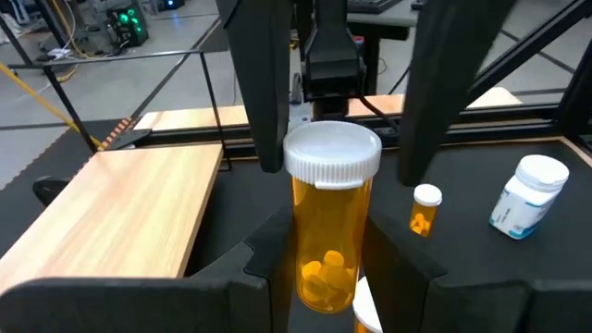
From the look of it, the light-wood shelf seen at x=121, y=203 is 35.2 centimetres from the camera.
The z-distance from the camera to the orange medicine bottle seen at x=329, y=230 is 8.4 centimetres.
Between the small orange bottle seen at x=425, y=212 and the spot at pixel x=314, y=149, the greater distance from the camera belongs to the small orange bottle seen at x=425, y=212.
The spot at pixel x=498, y=214 has a depth from the camera of 32.6 centimetres.
The white bottle seen at x=527, y=196 is at a depth of 29.3 centimetres.
